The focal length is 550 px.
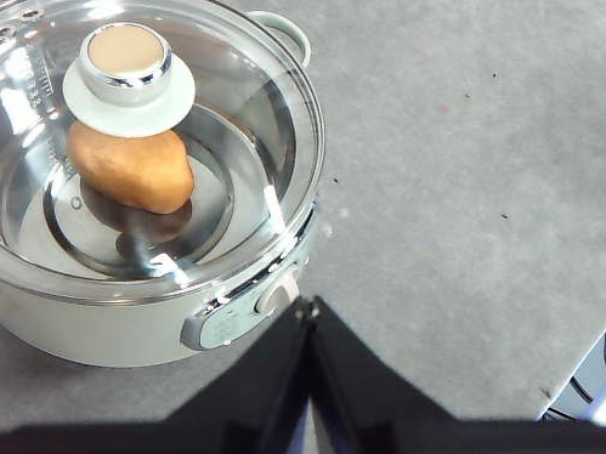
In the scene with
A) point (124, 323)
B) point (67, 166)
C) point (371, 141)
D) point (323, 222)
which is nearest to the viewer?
point (124, 323)

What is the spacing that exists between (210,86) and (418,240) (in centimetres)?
22.4

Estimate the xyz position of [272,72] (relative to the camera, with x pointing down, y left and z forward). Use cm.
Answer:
(-11.0, 2.2, 38.9)

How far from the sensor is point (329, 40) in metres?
0.589

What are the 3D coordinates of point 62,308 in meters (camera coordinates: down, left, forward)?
(0.043, 0.127, 0.295)

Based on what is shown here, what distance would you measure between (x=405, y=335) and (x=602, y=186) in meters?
0.279

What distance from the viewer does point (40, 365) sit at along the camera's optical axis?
15.59 inches

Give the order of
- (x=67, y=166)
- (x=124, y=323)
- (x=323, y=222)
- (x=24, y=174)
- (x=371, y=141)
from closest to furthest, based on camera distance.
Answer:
(x=124, y=323)
(x=24, y=174)
(x=67, y=166)
(x=323, y=222)
(x=371, y=141)

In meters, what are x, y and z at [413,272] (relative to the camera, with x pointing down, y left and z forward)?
(0.039, -0.096, 0.479)

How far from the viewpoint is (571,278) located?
50.3 cm

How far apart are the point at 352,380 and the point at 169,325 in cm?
24.9

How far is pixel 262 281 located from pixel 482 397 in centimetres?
22.3

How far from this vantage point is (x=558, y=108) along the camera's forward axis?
0.601 meters

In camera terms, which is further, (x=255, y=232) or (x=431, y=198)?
(x=431, y=198)

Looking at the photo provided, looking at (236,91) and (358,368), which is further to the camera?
(236,91)

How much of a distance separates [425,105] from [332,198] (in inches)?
6.34

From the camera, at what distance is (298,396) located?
0.369ft

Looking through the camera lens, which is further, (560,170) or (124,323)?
(560,170)

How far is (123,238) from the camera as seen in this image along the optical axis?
0.407 meters

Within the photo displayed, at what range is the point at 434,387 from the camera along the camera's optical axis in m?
0.437

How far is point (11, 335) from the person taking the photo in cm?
40.3

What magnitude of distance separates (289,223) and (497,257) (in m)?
0.254

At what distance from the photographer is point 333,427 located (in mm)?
92
